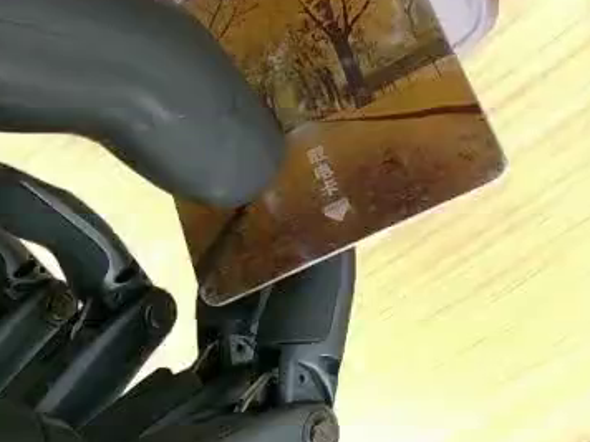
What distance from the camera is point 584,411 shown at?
0.33 meters

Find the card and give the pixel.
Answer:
[322, 86]

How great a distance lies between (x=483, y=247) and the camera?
0.26m

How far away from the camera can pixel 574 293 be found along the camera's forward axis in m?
0.29

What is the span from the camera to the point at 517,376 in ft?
1.01

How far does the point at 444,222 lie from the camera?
9.96 inches

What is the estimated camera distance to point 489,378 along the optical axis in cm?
30.4
